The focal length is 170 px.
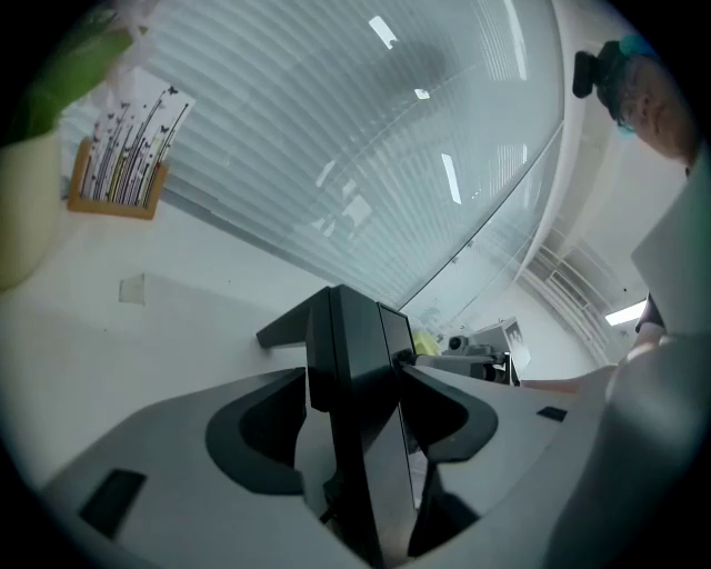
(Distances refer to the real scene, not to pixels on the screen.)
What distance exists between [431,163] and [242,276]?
1.458ft

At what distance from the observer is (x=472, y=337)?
19.6 cm

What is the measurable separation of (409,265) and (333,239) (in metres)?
0.303

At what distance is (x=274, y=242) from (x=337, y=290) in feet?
0.908

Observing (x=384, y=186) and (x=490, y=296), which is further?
(x=490, y=296)

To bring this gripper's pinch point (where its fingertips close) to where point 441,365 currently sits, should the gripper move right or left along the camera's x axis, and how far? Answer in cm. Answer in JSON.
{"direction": "right", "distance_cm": 7.1}

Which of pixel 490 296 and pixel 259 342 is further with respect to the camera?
pixel 490 296

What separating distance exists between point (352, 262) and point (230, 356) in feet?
1.152

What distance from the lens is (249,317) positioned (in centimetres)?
16.5

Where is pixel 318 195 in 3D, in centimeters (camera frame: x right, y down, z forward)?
(-6.8, -16.7, 28.0)

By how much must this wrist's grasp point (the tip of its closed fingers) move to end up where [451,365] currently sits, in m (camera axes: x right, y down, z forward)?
(0.083, 0.021, 0.027)

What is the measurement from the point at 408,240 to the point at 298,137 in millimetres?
376

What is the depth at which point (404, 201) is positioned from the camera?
0.371 metres

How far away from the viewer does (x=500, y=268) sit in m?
1.230

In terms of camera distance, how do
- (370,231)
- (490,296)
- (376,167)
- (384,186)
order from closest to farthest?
(376,167), (384,186), (370,231), (490,296)

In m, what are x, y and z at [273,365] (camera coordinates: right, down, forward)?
(-0.083, 0.080, 0.152)

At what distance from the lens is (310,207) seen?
11.40 inches

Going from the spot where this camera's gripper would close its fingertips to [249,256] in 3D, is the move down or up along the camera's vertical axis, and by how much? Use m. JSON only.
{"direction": "up", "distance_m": 0.099}

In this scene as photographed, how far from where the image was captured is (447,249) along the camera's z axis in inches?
23.32

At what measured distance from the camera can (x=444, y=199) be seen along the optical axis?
41.8cm

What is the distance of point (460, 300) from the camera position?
114.7 centimetres

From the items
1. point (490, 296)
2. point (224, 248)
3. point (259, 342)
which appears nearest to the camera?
point (259, 342)

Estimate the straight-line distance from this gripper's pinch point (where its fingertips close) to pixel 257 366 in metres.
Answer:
0.107

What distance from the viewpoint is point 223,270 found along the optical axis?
0.172 m

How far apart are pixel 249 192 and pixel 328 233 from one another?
0.562 feet

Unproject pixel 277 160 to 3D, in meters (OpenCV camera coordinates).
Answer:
(-0.122, -0.195, 0.211)
